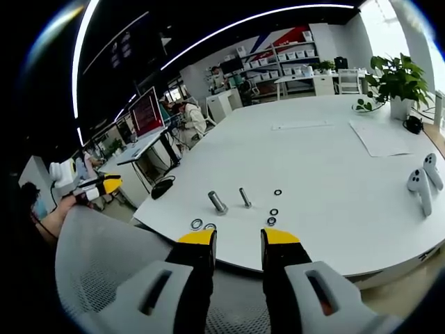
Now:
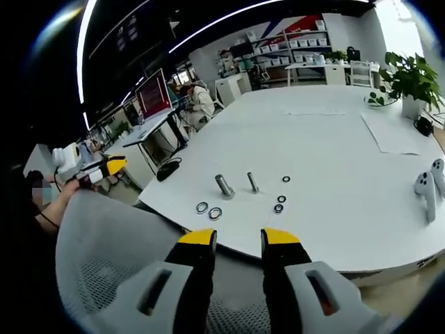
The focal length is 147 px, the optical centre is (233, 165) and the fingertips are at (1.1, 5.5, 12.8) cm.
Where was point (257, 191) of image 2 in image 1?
[250, 205]
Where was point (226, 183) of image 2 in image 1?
[219, 199]
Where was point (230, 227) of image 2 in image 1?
[225, 242]
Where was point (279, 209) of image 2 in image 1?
[272, 222]
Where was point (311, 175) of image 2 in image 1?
[302, 186]
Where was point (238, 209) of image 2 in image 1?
[232, 224]
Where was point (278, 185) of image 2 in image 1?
[270, 199]
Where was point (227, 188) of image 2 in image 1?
[220, 205]
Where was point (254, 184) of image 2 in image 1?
[246, 199]
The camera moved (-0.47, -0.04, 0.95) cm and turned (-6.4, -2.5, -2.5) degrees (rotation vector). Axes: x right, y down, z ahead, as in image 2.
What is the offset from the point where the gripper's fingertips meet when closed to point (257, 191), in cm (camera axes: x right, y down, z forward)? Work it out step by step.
Match in image 1: (250, 205)
Lens distortion: small
With the camera's turn undone = (250, 205) rotated by (6.4, 2.5, 2.5) degrees = (255, 189)
Shift in x = 255 - 257 = -2 px, too small to triangulate
Estimated depth ~ 34.7 cm
Right of the camera ~ 5.9 cm
Down from the camera ~ 6.2 cm
From the fingertips = (right, down, depth) - fingertips = (5.9, 6.2, 34.7) - (1.1, 5.5, 12.8) = (4.8, 0.7, 21.9) cm
Between the fingers? no
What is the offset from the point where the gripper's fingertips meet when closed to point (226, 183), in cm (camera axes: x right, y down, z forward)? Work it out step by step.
Match in image 1: (219, 199)
Lens distortion: small
With the camera's turn undone = (219, 199) rotated by (6.4, 2.5, 2.5) degrees = (225, 182)
Shift in x = 225 - 226 = -1 px, too small to triangulate
Estimated depth ~ 34.4 cm
Right of the camera = (x - centre x) * depth / focal length = (226 - 233) * 34.4 / 147 = -1.6 cm
Down from the camera = (y - centre y) * depth / focal length = (183 - 165) * 34.4 / 147 = 4.2 cm
From the fingertips = (right, down, depth) - fingertips = (-1.6, 4.2, 34.4) - (1.1, 5.5, 12.8) = (-2.7, -1.3, 21.6) cm
Between the fingers? no
